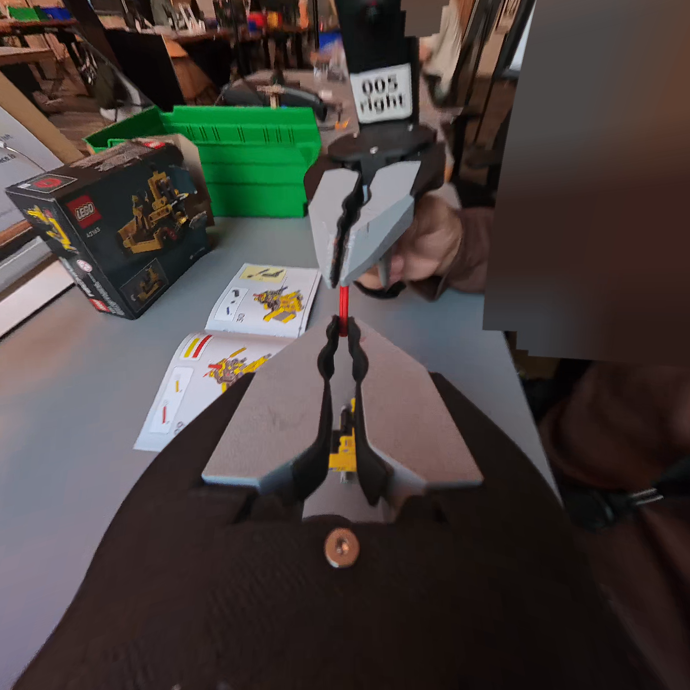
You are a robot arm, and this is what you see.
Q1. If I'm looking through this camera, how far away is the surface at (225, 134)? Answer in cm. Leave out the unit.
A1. 52.9

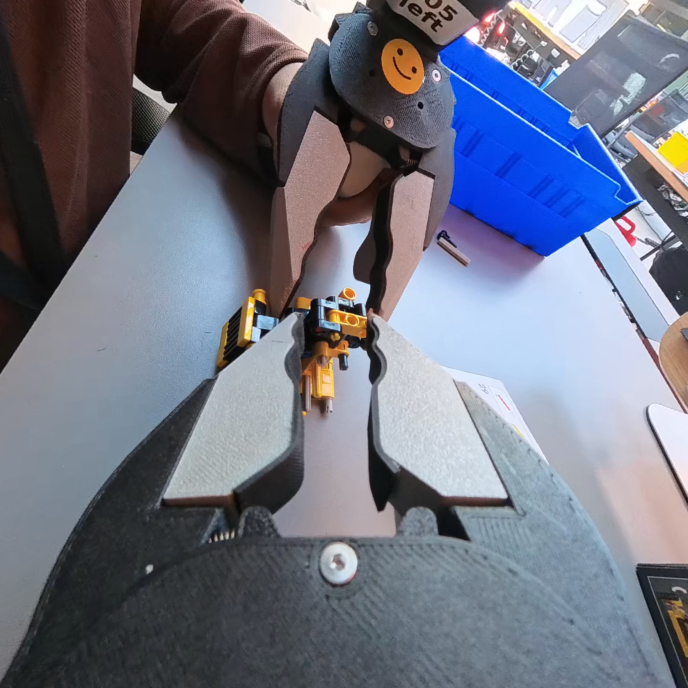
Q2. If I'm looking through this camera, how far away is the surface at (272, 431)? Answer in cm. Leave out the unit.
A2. 7.7

